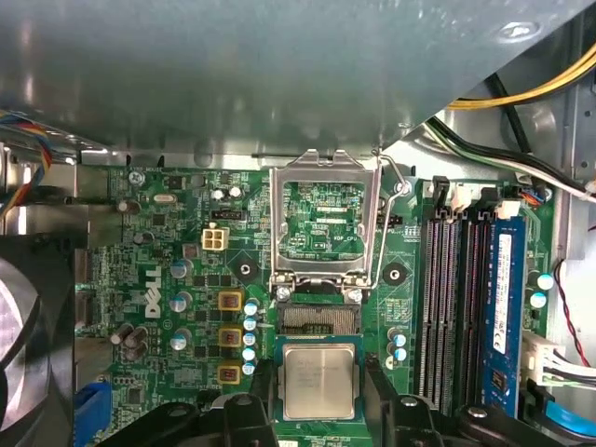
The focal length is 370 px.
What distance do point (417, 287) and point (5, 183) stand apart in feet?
0.620

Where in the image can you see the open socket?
[320, 320]

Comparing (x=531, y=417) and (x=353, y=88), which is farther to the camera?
(x=531, y=417)

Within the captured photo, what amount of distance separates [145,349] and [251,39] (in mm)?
171

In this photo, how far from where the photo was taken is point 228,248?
0.187 metres

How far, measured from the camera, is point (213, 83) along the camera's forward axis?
0.084m

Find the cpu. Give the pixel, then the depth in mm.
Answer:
(320, 381), 149 mm

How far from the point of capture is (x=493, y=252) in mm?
177

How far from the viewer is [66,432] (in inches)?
5.27

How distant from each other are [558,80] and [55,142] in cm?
21.2

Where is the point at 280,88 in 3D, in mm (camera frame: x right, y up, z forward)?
(-4, 33, 87)

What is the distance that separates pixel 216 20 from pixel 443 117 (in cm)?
16.5

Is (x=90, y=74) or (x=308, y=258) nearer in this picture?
(x=90, y=74)

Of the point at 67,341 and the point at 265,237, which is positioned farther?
the point at 265,237

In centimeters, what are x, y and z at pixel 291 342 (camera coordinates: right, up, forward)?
(-0.3, -4.7, 15.3)

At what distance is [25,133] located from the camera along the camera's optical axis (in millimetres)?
130

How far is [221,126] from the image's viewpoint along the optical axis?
128mm

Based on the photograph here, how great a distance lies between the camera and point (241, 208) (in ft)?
0.610

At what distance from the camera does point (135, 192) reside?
18.5 cm

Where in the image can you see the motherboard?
(168, 232)
